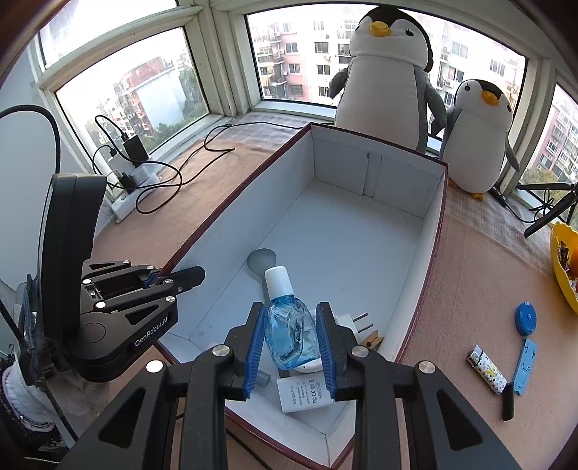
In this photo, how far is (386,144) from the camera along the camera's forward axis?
0.229 m

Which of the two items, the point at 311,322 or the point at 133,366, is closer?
the point at 311,322

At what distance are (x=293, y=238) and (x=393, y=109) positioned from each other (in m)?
0.262

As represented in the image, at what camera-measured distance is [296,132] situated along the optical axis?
0.450 metres

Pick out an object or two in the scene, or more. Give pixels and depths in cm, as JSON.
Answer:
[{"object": "box", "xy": [438, 224], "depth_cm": 16.0}, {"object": "blue bottle", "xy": [289, 332], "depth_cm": 11.3}, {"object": "adapter", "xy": [305, 394], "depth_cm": 16.7}]

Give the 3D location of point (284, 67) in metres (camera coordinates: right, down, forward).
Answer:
(-0.014, -0.476, 0.436)

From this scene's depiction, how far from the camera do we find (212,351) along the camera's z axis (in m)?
0.076

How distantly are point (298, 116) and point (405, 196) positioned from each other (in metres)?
0.374

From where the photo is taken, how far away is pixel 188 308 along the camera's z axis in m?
0.208

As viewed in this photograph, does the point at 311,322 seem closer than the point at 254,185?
Yes

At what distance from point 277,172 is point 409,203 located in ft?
0.605

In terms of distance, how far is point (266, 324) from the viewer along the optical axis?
0.118 metres

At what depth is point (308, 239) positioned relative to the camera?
285 mm

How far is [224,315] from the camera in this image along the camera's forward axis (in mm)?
241

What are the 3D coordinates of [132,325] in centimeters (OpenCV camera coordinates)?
(-8.7, 4.1, 9.6)

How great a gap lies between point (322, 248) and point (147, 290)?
20.3cm

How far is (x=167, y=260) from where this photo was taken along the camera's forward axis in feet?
0.972

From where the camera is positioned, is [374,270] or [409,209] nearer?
[374,270]
